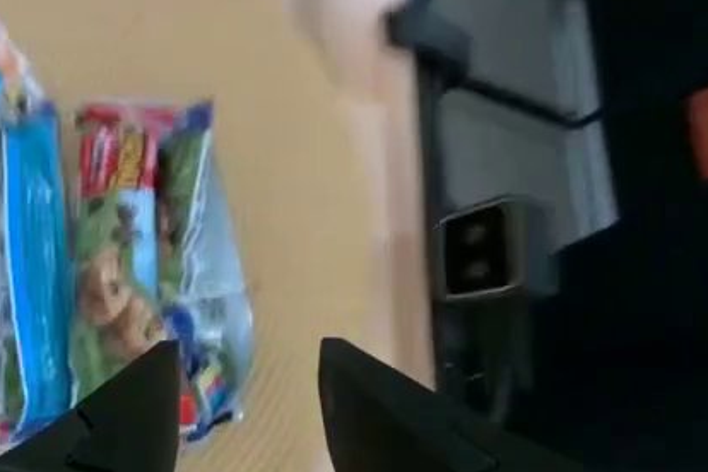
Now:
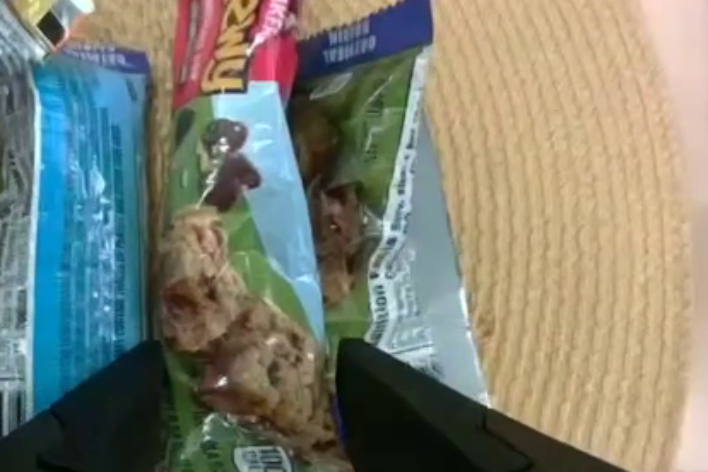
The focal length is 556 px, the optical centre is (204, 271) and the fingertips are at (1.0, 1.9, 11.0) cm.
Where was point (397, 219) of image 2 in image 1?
[198, 216]
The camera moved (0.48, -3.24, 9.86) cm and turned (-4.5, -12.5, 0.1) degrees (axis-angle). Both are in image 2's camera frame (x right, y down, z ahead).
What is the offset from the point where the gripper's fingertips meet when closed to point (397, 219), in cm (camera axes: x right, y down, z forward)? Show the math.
Match in image 1: (198, 216)
Lens distortion: small
Without the rotation = (198, 216) rotated by (4.5, 12.5, -0.1) degrees = (322, 169)
Parallax in x = 322 - 397 = -75 px
Pixels from centre = 322 - 204 = 118 px
Depth = (focal length · move right - pixels from centre · move ahead) / parallax = (556 · 0.48 - 118 · 9.86) / (-75) = (266.88 - 1163.48) / (-75) = -896.6 / (-75) = 12.0 cm
Right of the camera = (x - centre x) · depth / focal length = (397 - 204) · 12.0 / 556 = 4.2 cm
Down from the camera = (y - centre y) · depth / focal length = (219 - 271) · 12.0 / 556 = -1.1 cm
From the fingertips = (right, down, depth) - fingertips = (4.2, -1.1, 12.0) - (1.0, 1.9, 11.0) = (3.2, -3.0, 1.0) cm
Between the fingers? no
